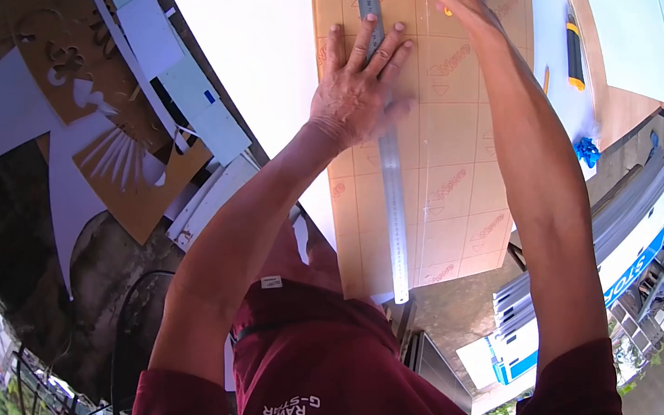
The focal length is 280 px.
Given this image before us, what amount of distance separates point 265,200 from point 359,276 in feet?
0.950

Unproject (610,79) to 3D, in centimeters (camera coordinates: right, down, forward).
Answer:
(75.8, -36.8, 42.8)

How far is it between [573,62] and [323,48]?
1.457ft

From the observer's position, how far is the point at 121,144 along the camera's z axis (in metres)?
0.777

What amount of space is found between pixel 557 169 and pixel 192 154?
1.135 metres

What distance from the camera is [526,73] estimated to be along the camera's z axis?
0.198 metres

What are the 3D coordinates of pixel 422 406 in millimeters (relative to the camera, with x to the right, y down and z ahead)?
(78, 185, 205)

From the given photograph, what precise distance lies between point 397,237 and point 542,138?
0.305 meters

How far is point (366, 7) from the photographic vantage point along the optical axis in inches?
11.64

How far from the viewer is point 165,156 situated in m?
0.940

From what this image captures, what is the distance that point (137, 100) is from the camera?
0.861m

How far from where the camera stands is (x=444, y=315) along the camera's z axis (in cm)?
175.6

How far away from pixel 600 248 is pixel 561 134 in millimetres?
603

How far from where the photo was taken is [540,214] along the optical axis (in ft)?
0.649

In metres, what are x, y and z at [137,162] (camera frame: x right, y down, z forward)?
(-0.705, -0.160, 0.835)

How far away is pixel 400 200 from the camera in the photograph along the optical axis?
1.422ft

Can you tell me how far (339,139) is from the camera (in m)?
0.333

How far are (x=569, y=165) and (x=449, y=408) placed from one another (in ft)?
0.882
